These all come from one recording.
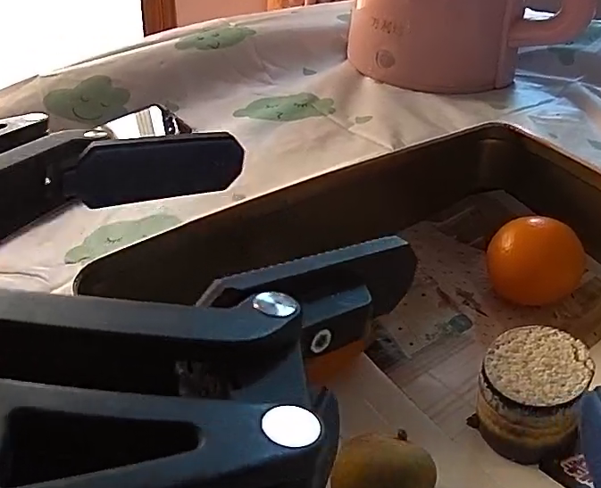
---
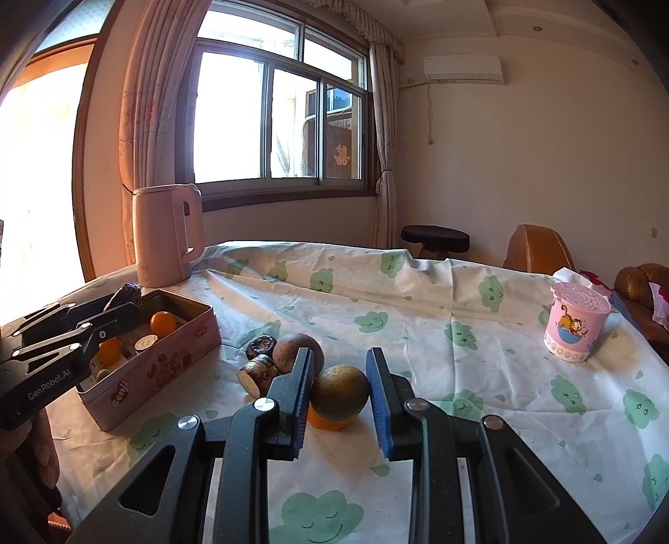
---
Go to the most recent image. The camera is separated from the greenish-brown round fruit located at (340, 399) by 9.8 cm.
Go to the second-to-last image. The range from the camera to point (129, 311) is 8.2 cm.
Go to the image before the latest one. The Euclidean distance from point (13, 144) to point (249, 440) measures 11.9 cm.
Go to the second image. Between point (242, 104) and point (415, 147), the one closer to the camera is point (242, 104).
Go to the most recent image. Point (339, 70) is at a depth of 176.4 cm.
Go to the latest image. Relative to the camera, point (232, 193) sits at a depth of 130.8 cm.
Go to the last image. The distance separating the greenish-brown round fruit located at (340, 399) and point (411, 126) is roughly 276.4 cm.
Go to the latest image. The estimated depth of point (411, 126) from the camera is 215.2 cm.
